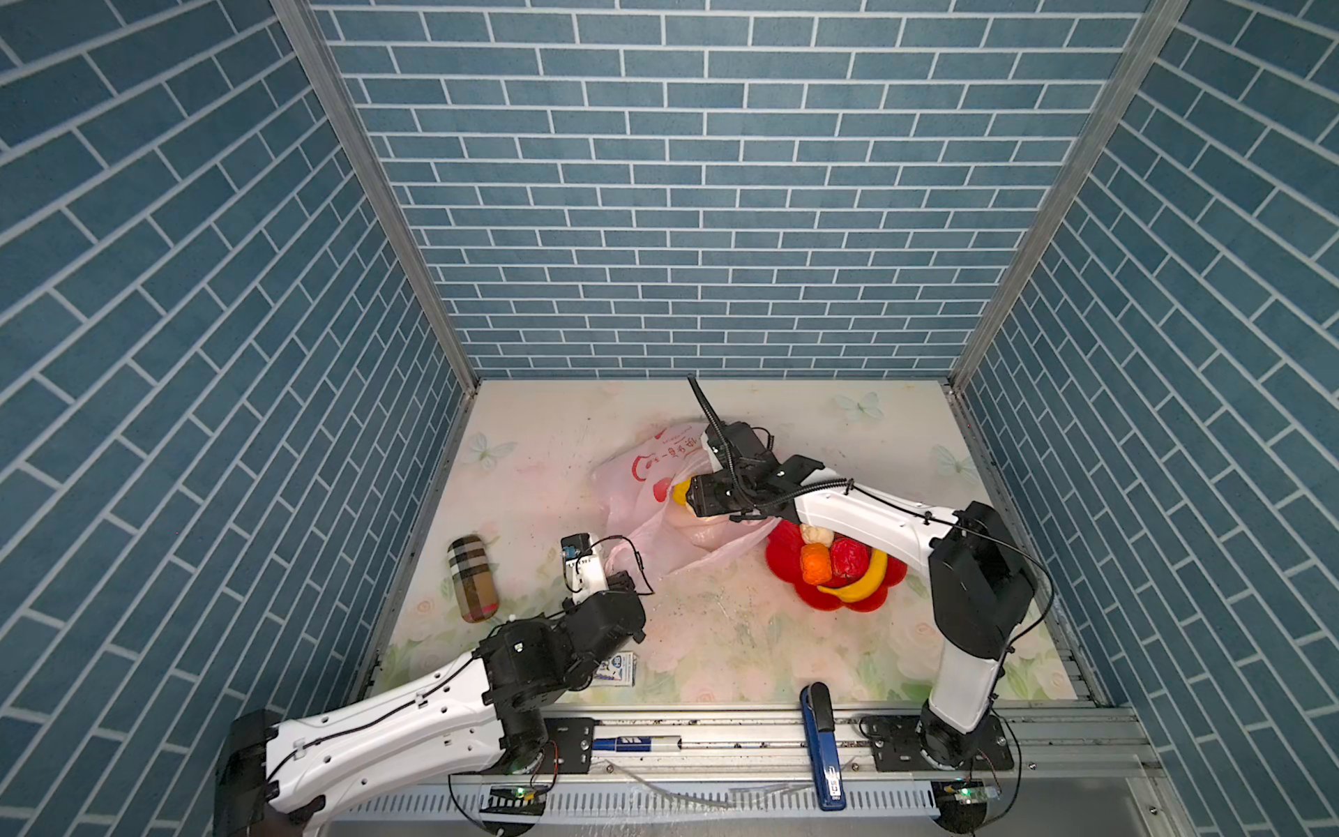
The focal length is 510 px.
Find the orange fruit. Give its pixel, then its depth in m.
(814, 556), 0.889 m
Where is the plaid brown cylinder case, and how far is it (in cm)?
(476, 588), 87.5 cm
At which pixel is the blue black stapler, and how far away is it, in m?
(814, 692), 0.757 m
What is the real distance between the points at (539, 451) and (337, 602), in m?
0.434
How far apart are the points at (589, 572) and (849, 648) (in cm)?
46.2
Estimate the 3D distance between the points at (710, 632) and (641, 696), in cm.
14.7
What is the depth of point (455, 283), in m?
1.059
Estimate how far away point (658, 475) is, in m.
0.913
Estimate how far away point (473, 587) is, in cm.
87.6
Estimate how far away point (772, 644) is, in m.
0.849
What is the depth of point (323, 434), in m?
0.778
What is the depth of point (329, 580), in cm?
78.8
